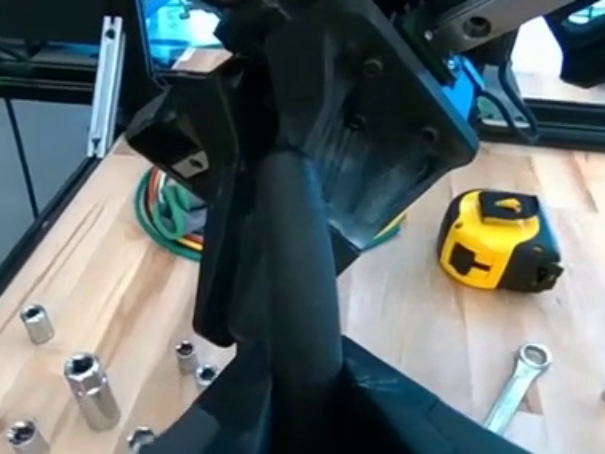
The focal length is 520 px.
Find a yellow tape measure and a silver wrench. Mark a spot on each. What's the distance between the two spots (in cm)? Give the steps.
Yellow tape measure: at (496, 238), depth ≈ 38.5 cm
Silver wrench: at (517, 382), depth ≈ 34.4 cm
Difference across the image ≈ 9.9 cm
Depth difference = 38.5 - 34.4 = 4.1 cm
Straight-line distance = sqrt(difference across the image^2 + depth difference^2) = sqrt(9.9^2 + 4.1^2) = 10.7 cm
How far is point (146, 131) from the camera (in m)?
0.205
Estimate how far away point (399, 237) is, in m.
0.451
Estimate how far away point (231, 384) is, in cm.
8.1
